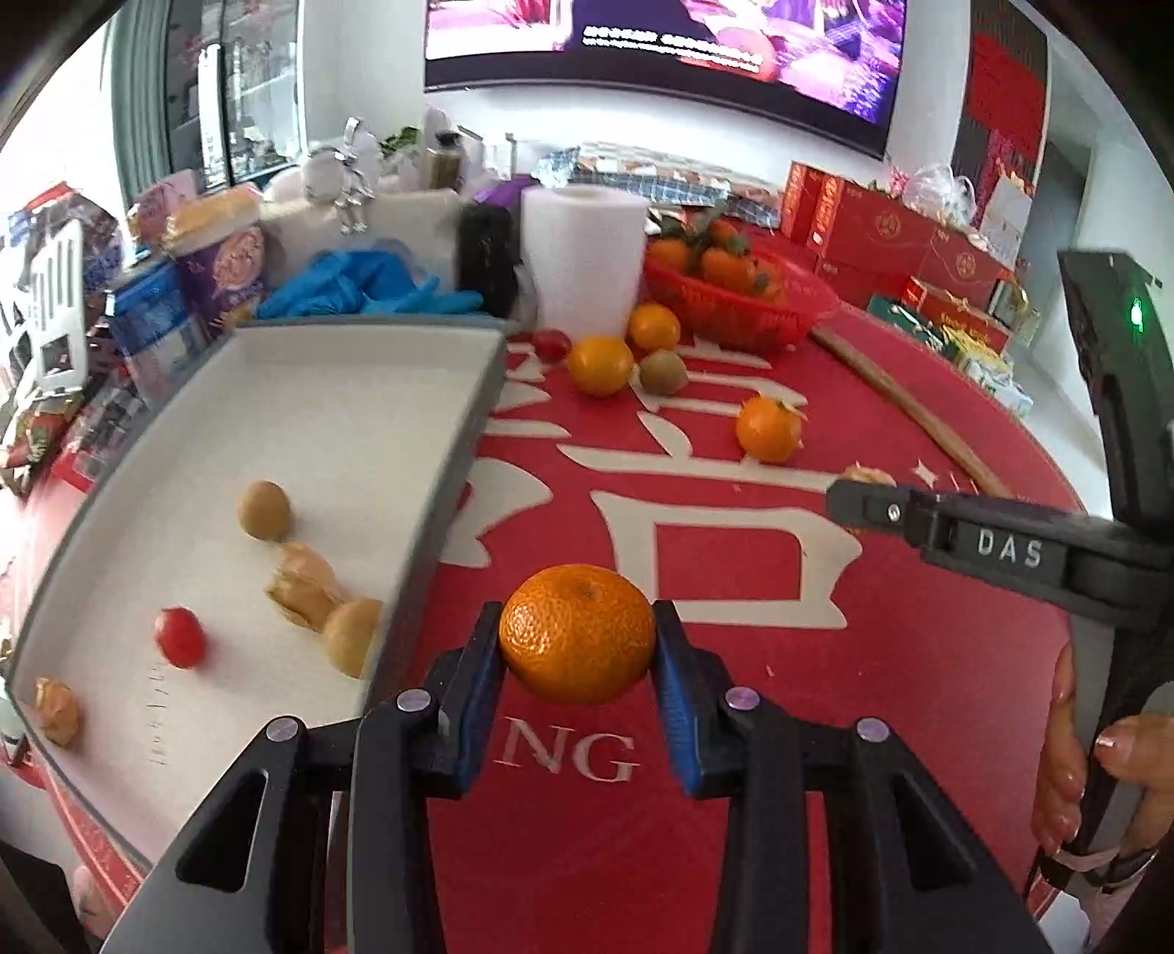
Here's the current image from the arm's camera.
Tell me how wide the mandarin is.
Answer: Around 4 centimetres.
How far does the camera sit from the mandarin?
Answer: Around 9 centimetres.
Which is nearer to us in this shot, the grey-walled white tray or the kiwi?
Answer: The kiwi.
